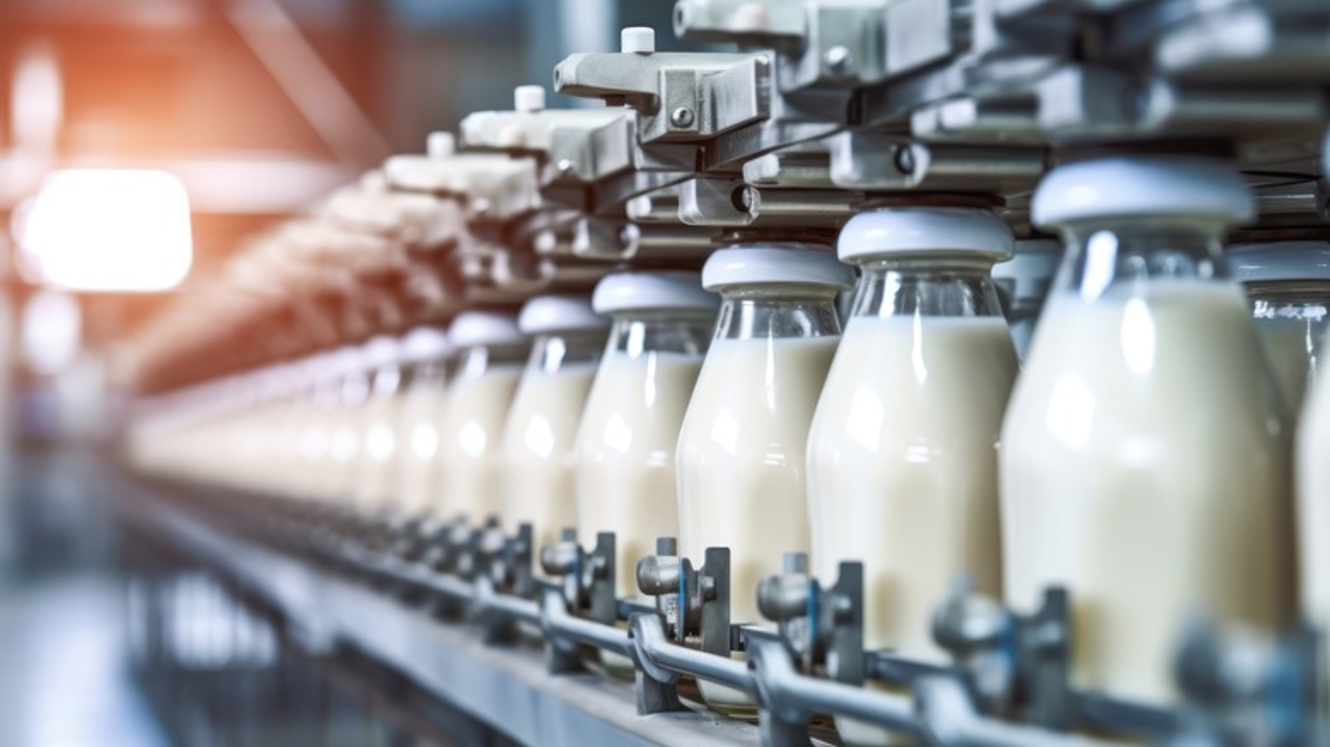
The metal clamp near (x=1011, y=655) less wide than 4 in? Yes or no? Yes
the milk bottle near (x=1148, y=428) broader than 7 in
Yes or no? No
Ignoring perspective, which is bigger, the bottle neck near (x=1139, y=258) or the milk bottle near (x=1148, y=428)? Comparing the bottle neck near (x=1139, y=258) and the milk bottle near (x=1148, y=428), the one that measures more along its longest axis is the milk bottle.
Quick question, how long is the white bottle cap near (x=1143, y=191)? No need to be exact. Taking its longest dimension, the white bottle cap near (x=1143, y=191) measures about 3 in.
